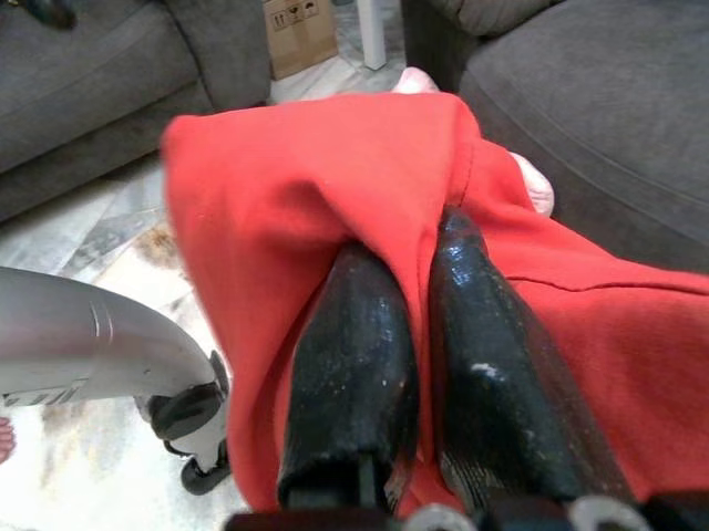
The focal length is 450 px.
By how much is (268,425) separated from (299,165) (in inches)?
2.29

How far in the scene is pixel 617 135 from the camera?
0.557m

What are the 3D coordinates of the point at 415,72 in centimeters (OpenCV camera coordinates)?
(10.8, -30.9, 74.7)

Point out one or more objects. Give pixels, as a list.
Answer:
- cardboard box (298,31)

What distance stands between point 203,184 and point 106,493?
0.795 meters

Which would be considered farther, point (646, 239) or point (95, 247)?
point (95, 247)

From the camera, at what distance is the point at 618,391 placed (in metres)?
0.070

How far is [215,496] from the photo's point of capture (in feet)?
2.195

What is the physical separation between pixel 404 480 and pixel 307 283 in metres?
0.040

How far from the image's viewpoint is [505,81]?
24.68 inches

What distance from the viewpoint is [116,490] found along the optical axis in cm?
71.4

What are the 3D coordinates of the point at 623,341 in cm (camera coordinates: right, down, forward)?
(4.2, 1.3, 6.9)

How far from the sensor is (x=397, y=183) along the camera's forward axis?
0.080 meters

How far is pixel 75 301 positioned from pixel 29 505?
2.127 feet

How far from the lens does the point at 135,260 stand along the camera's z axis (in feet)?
3.590

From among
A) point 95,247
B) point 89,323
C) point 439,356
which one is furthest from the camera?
point 95,247

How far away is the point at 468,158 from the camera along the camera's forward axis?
4.16 inches

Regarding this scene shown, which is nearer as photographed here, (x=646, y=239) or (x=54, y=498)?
(x=646, y=239)
